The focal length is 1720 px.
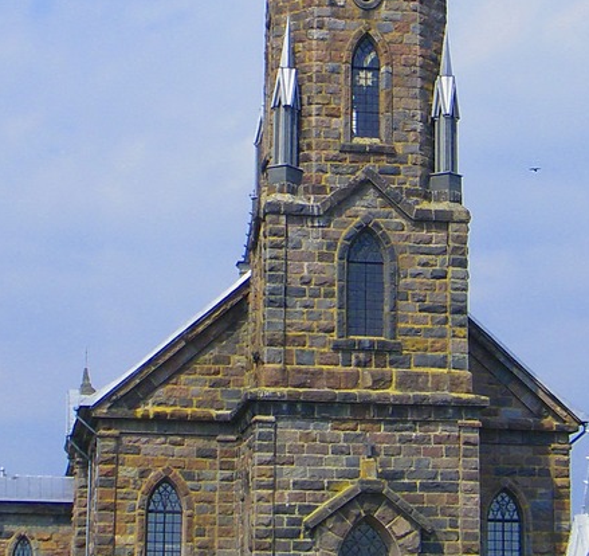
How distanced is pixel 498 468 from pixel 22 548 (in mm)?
15066

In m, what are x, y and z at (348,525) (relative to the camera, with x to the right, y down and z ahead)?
(0.94, 4.21, 30.00)

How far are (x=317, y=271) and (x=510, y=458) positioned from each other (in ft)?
18.4

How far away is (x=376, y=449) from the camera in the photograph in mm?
30323

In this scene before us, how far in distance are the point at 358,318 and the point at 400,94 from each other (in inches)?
168

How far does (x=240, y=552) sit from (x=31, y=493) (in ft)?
48.4

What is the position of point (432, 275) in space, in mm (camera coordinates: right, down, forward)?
(2492, -29, 31181)

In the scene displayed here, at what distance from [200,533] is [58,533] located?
479 inches

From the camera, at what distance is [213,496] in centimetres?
3225

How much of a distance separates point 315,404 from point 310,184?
4008 mm

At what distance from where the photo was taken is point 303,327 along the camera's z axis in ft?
101

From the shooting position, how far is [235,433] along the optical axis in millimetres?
32404

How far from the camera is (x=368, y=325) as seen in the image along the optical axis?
31049mm

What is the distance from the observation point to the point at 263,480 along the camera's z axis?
2993cm

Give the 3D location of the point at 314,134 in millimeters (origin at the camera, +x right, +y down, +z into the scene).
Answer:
(359, -2607, 31528)

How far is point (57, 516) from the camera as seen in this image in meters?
43.7

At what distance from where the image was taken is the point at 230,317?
32770 mm

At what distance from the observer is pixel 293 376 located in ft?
100
